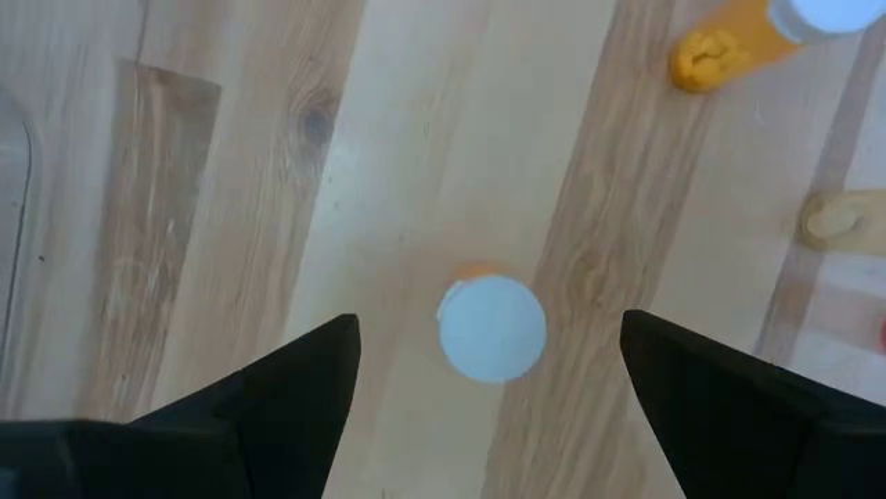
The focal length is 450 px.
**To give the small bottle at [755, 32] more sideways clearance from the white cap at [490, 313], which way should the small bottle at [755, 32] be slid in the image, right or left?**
Right.

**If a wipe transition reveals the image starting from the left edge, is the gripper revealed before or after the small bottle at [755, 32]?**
Before.

